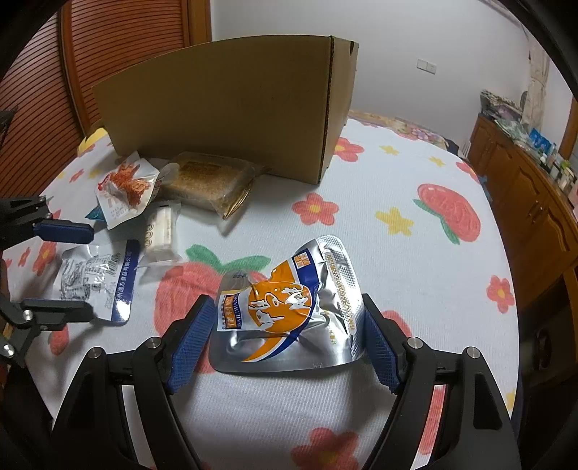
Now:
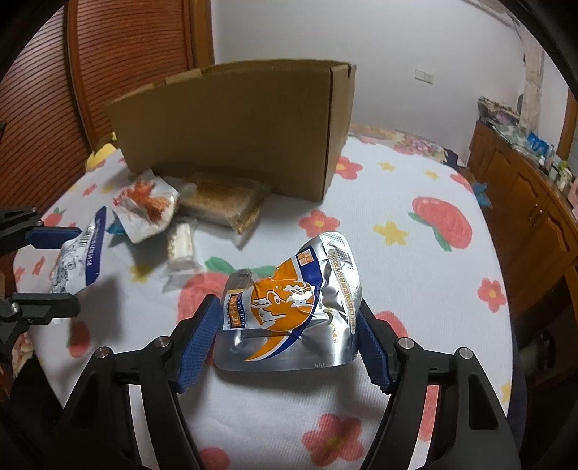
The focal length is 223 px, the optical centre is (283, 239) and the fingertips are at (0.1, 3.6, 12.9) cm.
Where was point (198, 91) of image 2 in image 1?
[188, 65]
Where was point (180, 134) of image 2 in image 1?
[166, 112]
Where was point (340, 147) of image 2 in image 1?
[340, 128]
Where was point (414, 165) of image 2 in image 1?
[418, 150]
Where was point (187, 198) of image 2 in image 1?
[169, 180]
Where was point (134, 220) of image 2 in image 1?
[114, 205]
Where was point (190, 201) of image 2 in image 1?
[173, 182]
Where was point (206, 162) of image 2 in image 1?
[193, 142]
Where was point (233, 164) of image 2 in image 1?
[221, 142]
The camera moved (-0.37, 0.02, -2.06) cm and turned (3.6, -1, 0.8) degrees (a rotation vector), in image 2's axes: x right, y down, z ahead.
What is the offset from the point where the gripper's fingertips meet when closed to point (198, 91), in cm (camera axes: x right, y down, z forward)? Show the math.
Same point in image 1: (188, 65)
Lens distortion: too large to triangulate
Depth by eye ≈ 15.1 cm
Right of the camera ≈ -7.3 cm
Down from the camera ≈ -12.8 cm
From the fingertips = (right, down, depth) - fingertips = (-7.3, -12.8, 15.1) - (0.1, 3.6, 12.9) = (-7.4, -16.4, 2.2) cm
Would closing now pinch that exact spot? no
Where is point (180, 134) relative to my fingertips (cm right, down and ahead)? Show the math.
Same point in image 1: (166, 112)
Lens distortion: too large to triangulate
Depth by eye ≈ 19.6 cm
Right of the camera ≈ -10.8 cm
Down from the camera ≈ -11.0 cm
From the fingertips = (right, down, depth) - fingertips = (-10.8, -11.0, 19.6) - (0.1, 3.6, 12.9) = (-10.9, -14.6, 6.7) cm
Would closing now pinch that exact spot? no
